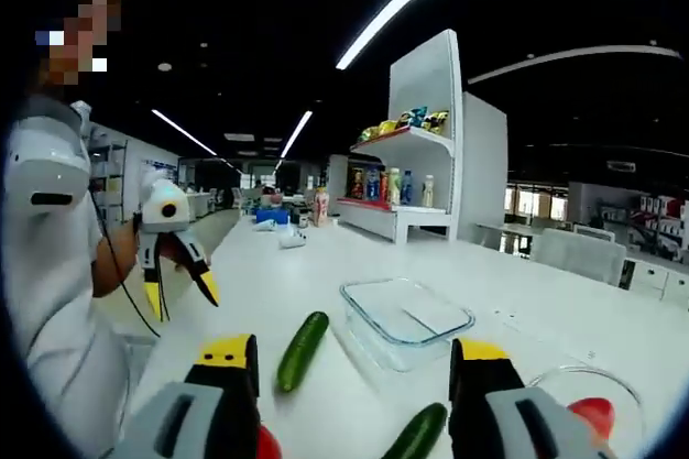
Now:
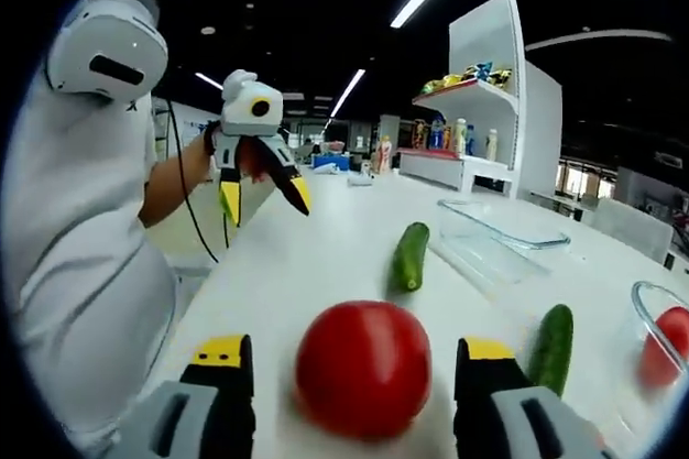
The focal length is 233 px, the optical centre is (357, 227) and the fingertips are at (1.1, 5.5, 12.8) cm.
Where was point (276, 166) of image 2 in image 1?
[189, 261]
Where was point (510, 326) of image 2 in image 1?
[382, 423]
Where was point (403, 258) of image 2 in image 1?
[284, 360]
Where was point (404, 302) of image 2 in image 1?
[289, 396]
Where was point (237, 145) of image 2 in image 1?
[155, 243]
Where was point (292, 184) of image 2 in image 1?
[201, 279]
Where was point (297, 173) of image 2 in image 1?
[207, 267]
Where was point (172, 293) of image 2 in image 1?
[126, 364]
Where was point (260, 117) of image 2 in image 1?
[170, 217]
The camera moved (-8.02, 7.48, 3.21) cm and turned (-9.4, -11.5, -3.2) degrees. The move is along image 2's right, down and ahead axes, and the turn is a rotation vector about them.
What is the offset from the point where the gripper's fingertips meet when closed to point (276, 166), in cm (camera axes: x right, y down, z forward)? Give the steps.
Match in image 1: (189, 261)
Lens distortion: too large to triangulate
Depth by eye ≈ 27.8 cm
Right of the camera ≈ -10.4 cm
Down from the camera ≈ -7.8 cm
Offset = (right, down, depth) - fingertips = (-10.4, -7.8, 27.8) - (1.1, 5.5, 12.8) = (-11.5, -13.3, 15.0) cm
Between the fingers? no
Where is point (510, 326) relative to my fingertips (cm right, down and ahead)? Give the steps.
Match in image 1: (382, 423)
Lens distortion: too large to triangulate
Depth by eye ≈ 15.8 cm
Right of the camera ≈ 13.3 cm
Down from the camera ≈ 8.6 cm
Offset = (right, down, depth) - fingertips = (13.3, 8.6, 15.8) - (1.1, 5.5, 12.8) = (12.2, 3.1, 3.0) cm
Between the fingers? no
